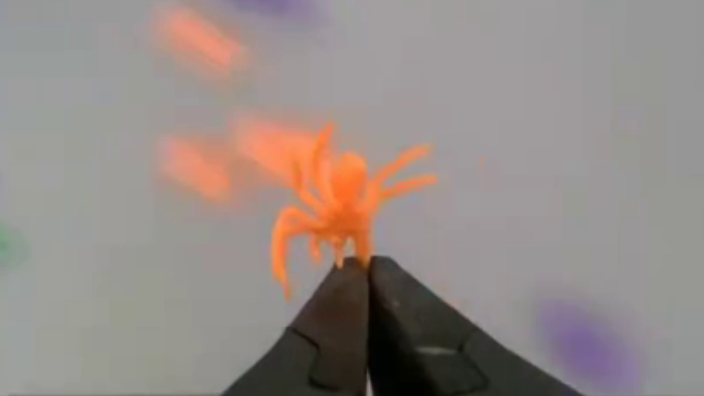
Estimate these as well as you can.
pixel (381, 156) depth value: 22.8 centimetres
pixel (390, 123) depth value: 23.2 centimetres
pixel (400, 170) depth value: 22.5 centimetres
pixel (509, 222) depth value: 21.2 centimetres
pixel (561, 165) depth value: 21.5 centimetres
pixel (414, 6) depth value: 24.5 centimetres
